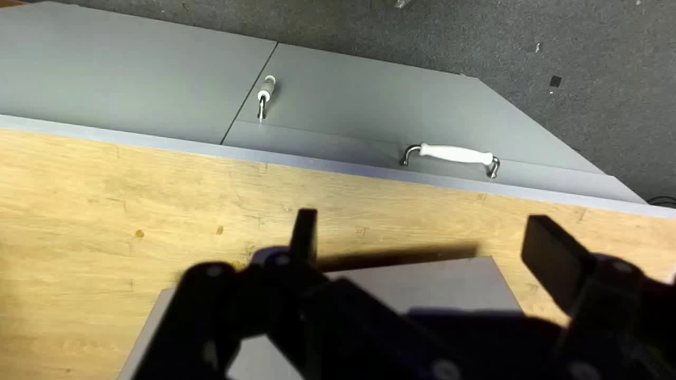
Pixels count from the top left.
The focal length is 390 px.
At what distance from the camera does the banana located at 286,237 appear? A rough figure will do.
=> Banana not visible
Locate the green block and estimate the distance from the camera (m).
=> Green block not visible
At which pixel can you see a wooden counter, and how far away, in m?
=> 132,210, 0.47 metres
